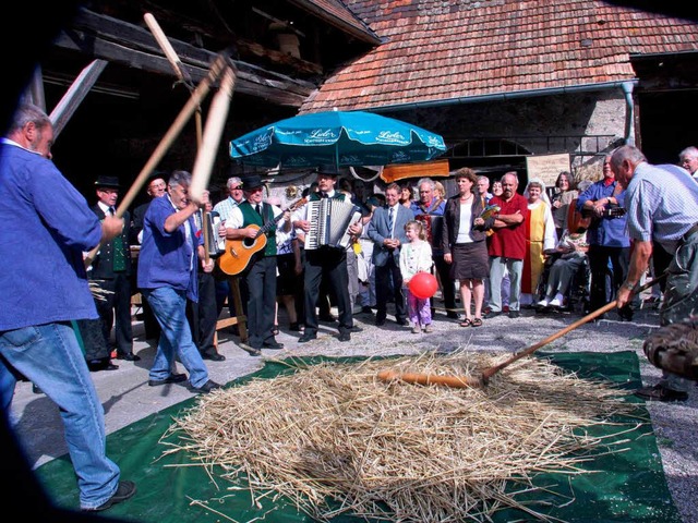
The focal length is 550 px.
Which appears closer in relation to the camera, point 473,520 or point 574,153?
point 473,520

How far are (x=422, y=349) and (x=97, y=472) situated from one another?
3.83 metres

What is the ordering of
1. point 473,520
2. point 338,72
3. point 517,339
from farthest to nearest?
point 338,72 > point 517,339 > point 473,520

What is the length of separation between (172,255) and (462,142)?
8012 millimetres

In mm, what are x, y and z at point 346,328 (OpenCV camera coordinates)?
(-35, 851, 6961)

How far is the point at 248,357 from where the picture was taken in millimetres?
6191

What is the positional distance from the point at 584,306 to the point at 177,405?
229 inches

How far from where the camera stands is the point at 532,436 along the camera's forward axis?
133 inches

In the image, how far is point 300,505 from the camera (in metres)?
2.94

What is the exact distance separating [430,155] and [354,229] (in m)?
3.13

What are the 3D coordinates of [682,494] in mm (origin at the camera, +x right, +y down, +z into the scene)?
(1730, 1209, 2848)

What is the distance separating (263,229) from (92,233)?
364 cm

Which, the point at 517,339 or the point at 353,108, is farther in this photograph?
the point at 353,108

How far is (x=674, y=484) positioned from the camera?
2953 millimetres

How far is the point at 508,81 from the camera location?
10.5 metres

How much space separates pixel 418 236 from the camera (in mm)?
7484

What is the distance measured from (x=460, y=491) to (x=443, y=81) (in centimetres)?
961

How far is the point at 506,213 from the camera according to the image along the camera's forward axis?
24.9 feet

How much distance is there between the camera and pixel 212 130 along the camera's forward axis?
11.7 ft

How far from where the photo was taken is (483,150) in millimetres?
11375

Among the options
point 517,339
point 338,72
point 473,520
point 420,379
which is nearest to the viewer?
point 473,520

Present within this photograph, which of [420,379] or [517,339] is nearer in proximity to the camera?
[420,379]

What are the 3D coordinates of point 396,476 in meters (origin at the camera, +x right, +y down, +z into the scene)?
(0.26, 1.19, 3.02)
